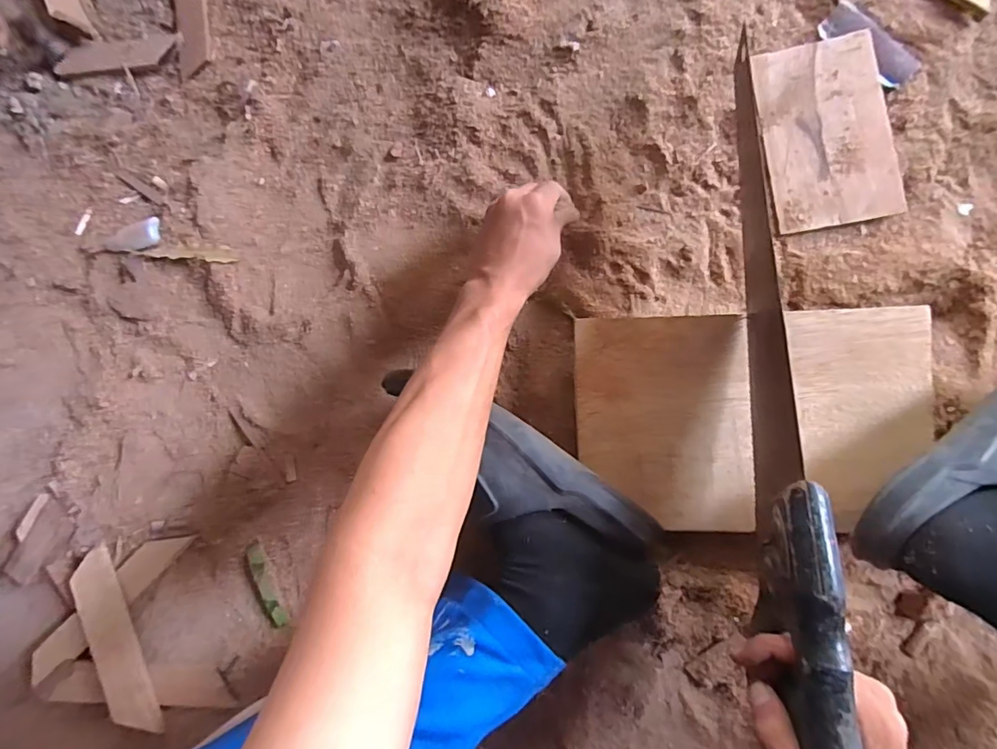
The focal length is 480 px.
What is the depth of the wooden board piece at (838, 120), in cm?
47.0
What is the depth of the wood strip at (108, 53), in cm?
58.4
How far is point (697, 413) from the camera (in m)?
0.41
